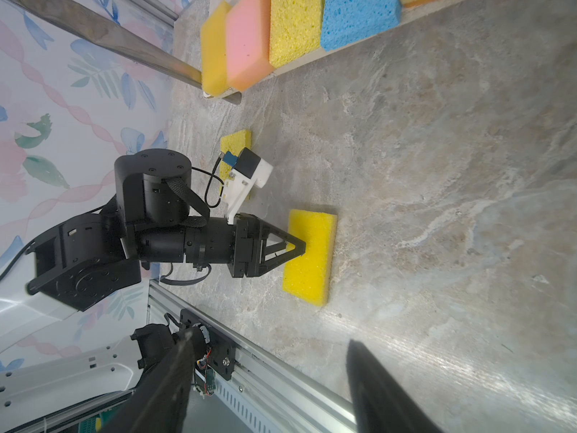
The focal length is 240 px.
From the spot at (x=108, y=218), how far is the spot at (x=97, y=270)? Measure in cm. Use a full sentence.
The spot at (x=108, y=218) and the spot at (x=97, y=270) are 5.5 cm apart.
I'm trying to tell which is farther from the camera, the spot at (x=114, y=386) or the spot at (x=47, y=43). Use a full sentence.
Of the spot at (x=114, y=386) and the spot at (x=47, y=43), the one with the larger depth is the spot at (x=47, y=43).
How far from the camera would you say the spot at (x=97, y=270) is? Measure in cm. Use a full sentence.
The spot at (x=97, y=270) has a depth from the camera of 21.8 cm.
